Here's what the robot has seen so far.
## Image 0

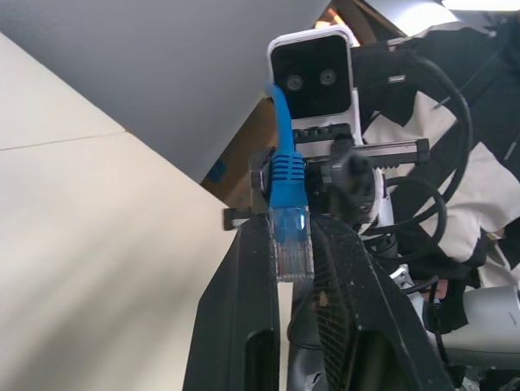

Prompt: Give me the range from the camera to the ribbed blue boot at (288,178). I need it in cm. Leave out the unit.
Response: 10.9

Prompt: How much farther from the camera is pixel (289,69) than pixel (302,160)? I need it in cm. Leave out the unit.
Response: 7.1

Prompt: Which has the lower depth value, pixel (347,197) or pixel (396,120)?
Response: pixel (347,197)

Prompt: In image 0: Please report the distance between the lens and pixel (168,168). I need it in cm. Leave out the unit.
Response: 61.0

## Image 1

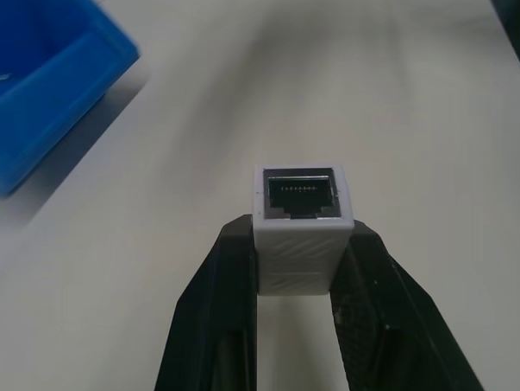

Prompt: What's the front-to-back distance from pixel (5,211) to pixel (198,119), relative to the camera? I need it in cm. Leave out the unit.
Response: 4.8

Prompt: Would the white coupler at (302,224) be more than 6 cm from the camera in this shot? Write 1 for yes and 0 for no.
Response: 1

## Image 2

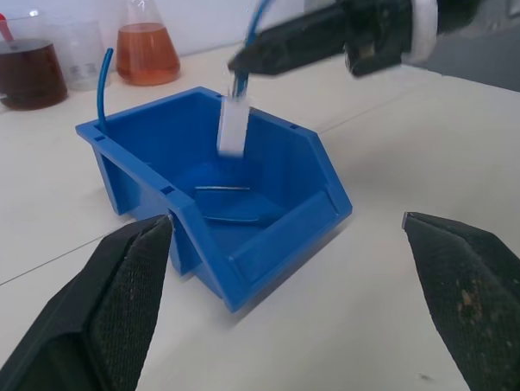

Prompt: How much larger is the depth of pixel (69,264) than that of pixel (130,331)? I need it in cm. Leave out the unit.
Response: 18.2

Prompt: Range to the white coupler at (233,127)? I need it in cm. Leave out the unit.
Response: 23.9

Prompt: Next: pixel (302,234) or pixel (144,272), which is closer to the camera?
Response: pixel (144,272)

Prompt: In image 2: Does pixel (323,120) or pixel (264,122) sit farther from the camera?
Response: pixel (323,120)

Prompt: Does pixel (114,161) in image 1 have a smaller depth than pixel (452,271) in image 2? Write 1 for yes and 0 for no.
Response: 0

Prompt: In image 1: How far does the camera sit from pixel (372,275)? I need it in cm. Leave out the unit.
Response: 6.7

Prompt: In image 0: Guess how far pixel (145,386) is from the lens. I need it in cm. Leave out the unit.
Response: 25.4

